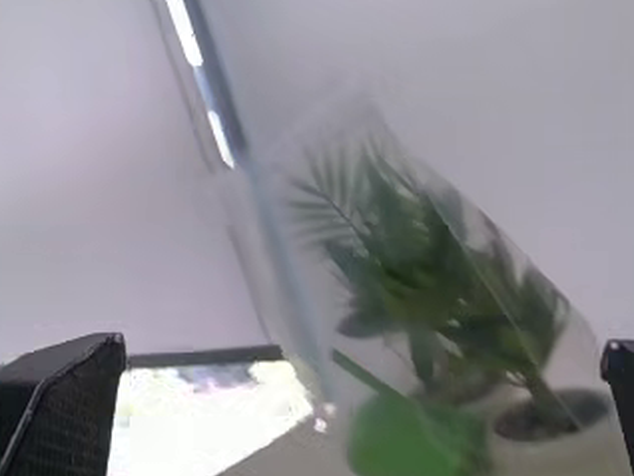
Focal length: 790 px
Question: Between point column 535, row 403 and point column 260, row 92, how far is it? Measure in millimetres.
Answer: The distance is about 557 millimetres.

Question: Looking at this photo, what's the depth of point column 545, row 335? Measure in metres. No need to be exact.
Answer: Close to 0.52 metres.

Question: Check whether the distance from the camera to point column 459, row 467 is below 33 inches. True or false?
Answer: True.

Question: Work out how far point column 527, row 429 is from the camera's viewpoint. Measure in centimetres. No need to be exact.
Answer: 53 centimetres, roughly.

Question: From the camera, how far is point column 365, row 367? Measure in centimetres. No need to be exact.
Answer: It's roughly 58 centimetres from the lens.

